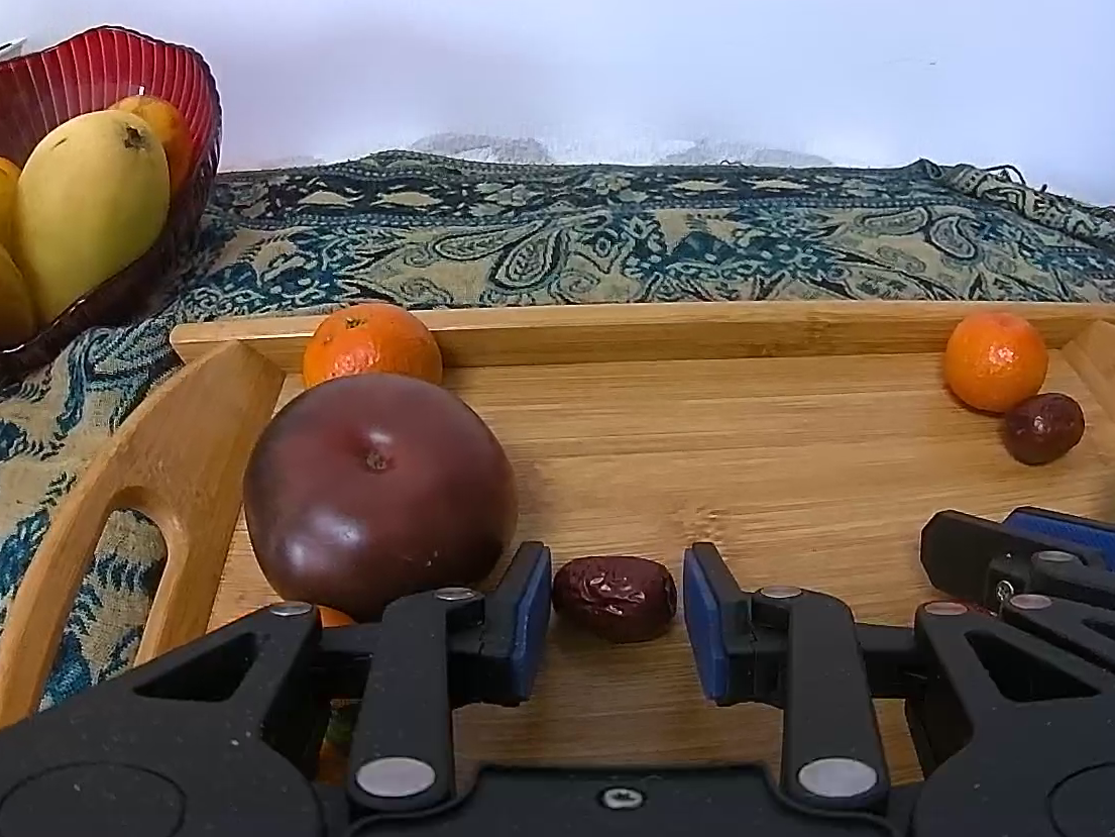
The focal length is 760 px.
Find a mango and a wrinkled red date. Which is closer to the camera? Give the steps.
Mango: at (95, 185), depth: about 24.5 cm
Wrinkled red date: at (622, 599), depth: about 16.2 cm
Depths: 16.2 < 24.5
Answer: wrinkled red date
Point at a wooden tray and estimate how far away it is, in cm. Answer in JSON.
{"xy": [801, 435], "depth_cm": 22.7}
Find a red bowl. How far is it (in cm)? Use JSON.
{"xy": [16, 102], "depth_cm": 31.8}
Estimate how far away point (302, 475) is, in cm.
14.9
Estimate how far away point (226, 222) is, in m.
0.36
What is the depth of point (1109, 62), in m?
0.48
